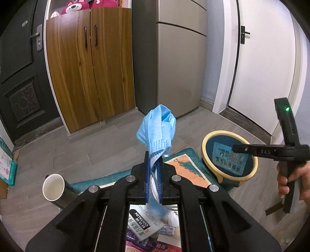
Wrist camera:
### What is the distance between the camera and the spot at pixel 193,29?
63.4 centimeters

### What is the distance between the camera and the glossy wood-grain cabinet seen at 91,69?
63.0 centimeters

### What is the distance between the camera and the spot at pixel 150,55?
66.9 centimeters

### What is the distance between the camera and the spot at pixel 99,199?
6.3 centimeters

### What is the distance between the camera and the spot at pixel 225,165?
24.3 centimeters

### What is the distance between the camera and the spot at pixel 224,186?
29.8 centimeters

